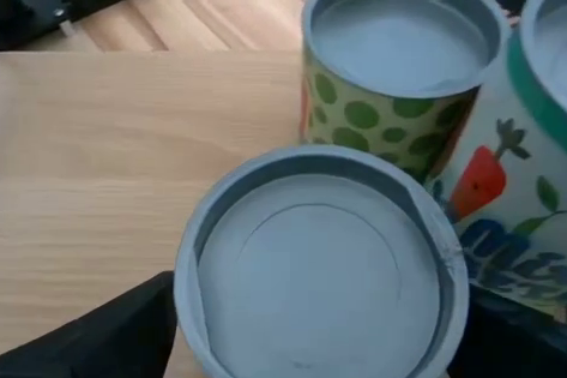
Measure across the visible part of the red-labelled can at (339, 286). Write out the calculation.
Physical size ≈ 6.4 cm
Endpoints: (174, 286), (469, 286)
Size in the image = 469 - 174 = 295 px
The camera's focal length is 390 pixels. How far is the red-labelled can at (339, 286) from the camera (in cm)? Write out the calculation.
Depth = focal length · physical size / size in the image = 390 · 6.4 / 295 = 8.5 cm
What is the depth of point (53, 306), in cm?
14.4
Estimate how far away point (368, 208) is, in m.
0.10
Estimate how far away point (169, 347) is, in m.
0.10
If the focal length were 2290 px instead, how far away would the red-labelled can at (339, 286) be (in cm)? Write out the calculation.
Depth = focal length · physical size / size in the image = 2290 · 6.4 / 295 = 49.7 cm
